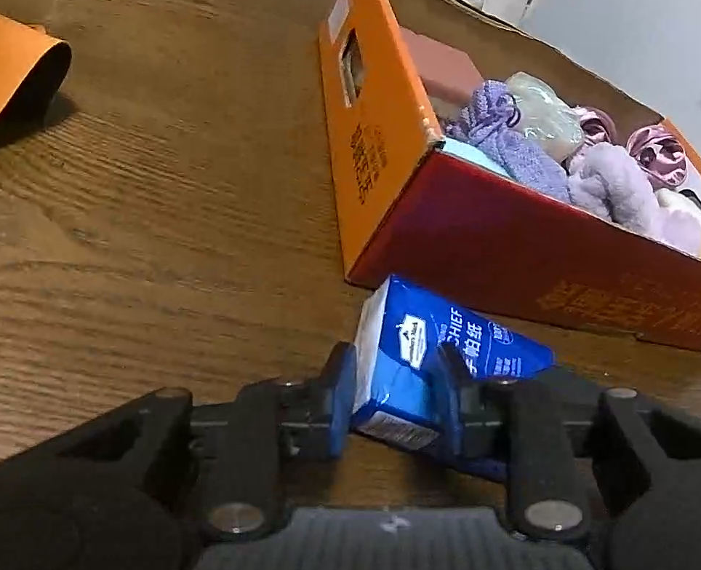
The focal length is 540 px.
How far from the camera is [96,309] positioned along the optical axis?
155mm

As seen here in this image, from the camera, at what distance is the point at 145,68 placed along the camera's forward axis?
23.7cm

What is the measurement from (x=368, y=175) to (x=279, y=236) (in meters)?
0.042

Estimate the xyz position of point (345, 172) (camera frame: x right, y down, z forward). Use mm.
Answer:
(-2, -48, 233)

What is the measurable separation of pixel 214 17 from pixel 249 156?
0.133m

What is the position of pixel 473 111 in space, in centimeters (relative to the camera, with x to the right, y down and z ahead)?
(6.9, -9.8, 29.1)

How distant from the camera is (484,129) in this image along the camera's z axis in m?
0.278

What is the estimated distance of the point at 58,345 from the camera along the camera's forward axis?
0.465 ft

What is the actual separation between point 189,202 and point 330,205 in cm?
6.5

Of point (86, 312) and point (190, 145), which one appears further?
point (190, 145)

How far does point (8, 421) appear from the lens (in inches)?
4.76

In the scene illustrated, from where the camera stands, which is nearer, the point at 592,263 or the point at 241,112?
the point at 592,263

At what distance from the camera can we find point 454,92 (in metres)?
0.309

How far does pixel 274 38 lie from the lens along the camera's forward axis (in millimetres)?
316

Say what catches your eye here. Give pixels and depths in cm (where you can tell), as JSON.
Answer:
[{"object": "blue tissue pack", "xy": [465, 341]}, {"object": "orange-red cardboard box", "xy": [371, 133], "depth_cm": 21.2}]

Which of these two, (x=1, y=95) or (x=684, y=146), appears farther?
(x=684, y=146)

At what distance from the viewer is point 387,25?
217 millimetres

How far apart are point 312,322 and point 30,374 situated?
9.8 cm
